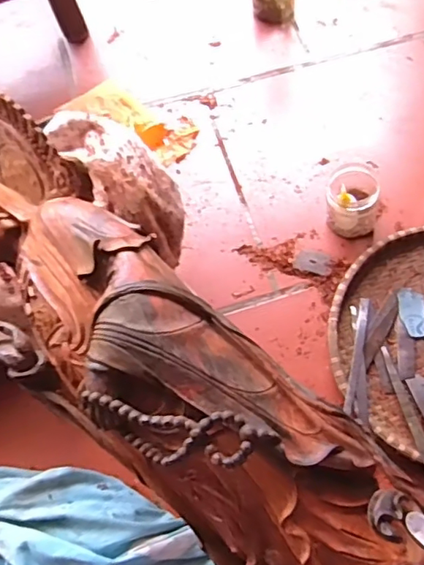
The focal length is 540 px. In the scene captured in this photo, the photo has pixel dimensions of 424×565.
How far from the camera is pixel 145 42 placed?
3.440ft

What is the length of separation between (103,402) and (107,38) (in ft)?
2.718

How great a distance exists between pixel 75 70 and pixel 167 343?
75.5cm

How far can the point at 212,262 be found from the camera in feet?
2.606

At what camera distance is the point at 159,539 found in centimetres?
58.3

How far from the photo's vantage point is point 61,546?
0.586 meters

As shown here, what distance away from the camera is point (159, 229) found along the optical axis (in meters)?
0.683

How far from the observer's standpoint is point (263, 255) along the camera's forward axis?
785mm

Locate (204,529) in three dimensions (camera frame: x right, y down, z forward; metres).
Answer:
(-0.005, 0.222, 0.472)

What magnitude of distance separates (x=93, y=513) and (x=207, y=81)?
0.720 m

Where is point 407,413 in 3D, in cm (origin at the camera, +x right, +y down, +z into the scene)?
(24.3, 16.3, 62.8)

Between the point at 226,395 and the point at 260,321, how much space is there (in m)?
0.319

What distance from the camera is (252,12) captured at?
1.047 metres

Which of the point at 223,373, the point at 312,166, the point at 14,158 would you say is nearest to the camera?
the point at 223,373

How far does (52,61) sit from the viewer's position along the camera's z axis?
1.040 metres

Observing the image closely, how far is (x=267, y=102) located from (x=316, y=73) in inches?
4.13

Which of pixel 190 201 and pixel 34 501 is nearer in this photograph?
pixel 34 501

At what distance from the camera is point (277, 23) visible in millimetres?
1021

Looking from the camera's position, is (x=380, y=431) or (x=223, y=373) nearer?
(x=223, y=373)

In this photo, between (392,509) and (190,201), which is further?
(190,201)

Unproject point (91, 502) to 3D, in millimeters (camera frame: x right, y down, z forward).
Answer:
(-135, 254, 626)

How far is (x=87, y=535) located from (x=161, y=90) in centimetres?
72.1

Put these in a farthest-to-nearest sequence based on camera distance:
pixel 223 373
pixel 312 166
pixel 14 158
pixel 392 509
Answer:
pixel 312 166 > pixel 14 158 > pixel 223 373 > pixel 392 509
